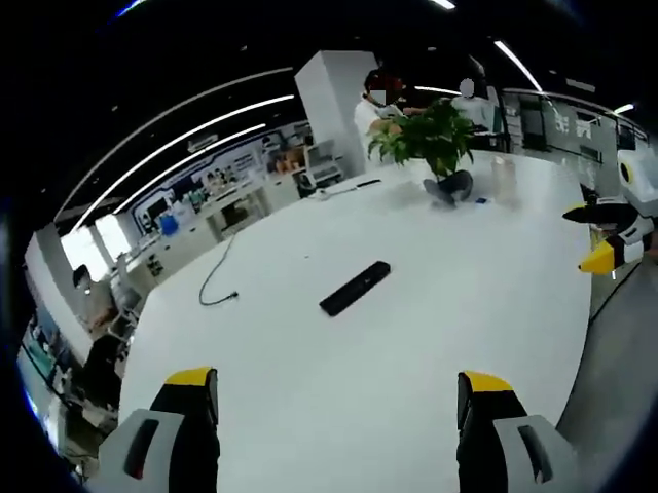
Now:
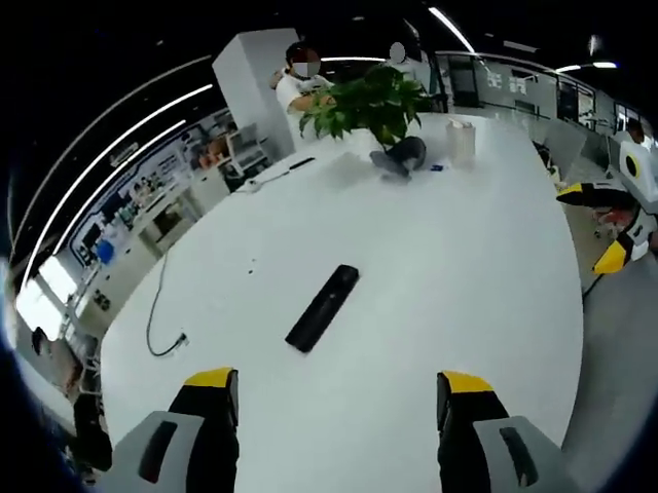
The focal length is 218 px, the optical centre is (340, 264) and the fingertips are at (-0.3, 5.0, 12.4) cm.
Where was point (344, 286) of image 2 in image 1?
[377, 275]
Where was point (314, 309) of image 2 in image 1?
[347, 288]
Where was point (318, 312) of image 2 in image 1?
[350, 290]
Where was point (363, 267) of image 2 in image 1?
[395, 265]
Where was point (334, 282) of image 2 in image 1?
[369, 272]
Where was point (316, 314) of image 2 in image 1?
[348, 291]
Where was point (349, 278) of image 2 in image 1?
[381, 271]
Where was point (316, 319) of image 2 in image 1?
[348, 294]
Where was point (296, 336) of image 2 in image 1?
[329, 303]
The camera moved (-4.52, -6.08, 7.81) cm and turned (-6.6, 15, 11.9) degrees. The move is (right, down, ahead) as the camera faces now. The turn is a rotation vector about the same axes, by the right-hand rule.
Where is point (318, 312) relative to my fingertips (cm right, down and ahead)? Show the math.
Same point in image 1: (350, 290)
Lens distortion: small
Corrected for the turn = (350, 290) rotated by (6.6, -15, -11.9) degrees = (295, 268)
Shift in y = 268 − 312 = -44 px
Pixels from centre = 268 − 264 = 4 px
Depth = (focal length × move down − pixels from centre × move ahead) ÷ shift = (218 × (-6.08) − 4 × 7.81) ÷ (-44) = (-1325.44 − 31.24) ÷ (-44) = -1356.68 ÷ (-44) = 30.8 cm
Right of the camera ≈ -3.2 cm
Down from the camera ≈ 7.0 cm
Offset = (right, down, depth) − fingertips = (-3.2, 7.0, 30.8) − (-0.3, 5.0, 12.4) = (-2.9, 2.0, 18.4) cm
Between the fingers? no
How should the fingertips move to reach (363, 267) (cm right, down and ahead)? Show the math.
Same point in image 1: (395, 265)
Lens distortion: small
Corrected for the turn = (395, 265) rotated by (6.6, -15, -11.9) degrees = (334, 235)
Shift in y = 235 − 267 = -32 px
Pixels from centre = 235 − 264 = -29 px
Depth = (focal length × move down − pixels from centre × move ahead) ÷ shift = (218 × (-6.08) − (-29) × 7.81) ÷ (-32) = (-1325.44 − (-226.49)) ÷ (-32) = -1098.95 ÷ (-32) = 34.3 cm
Right of the camera = (x − centre x) × depth ÷ focal length = (363 − 340) × 34.3 ÷ 218 = 3.6 cm
Down from the camera = (y − centre y) × depth ÷ focal length = (267 − 264) × 34.3 ÷ 218 = 0.5 cm
Offset = (right, down, depth) − fingertips = (3.6, 0.5, 34.3) − (-0.3, 5.0, 12.4) = (3.9, -4.5, 21.9) cm
Between the fingers? no
